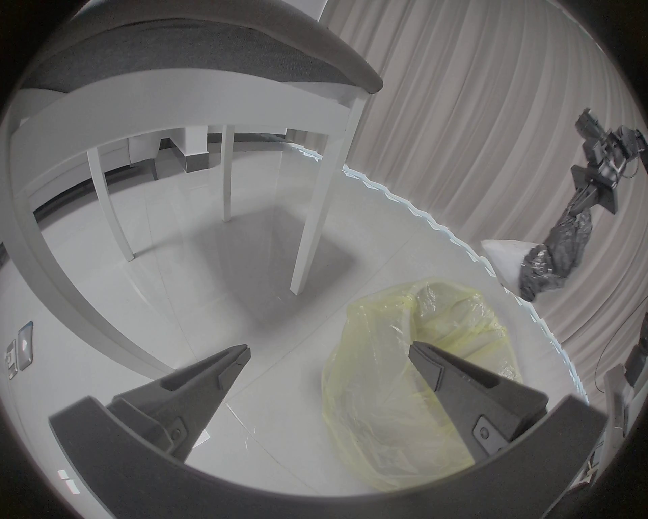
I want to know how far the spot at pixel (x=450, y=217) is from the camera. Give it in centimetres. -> ~110.0 centimetres
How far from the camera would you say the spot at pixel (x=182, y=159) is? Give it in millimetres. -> ~730 millimetres
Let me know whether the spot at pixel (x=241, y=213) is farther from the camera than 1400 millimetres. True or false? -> False
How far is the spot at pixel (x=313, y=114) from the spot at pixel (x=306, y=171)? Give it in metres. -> ~1.129 metres
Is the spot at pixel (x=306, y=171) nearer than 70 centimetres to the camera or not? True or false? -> False
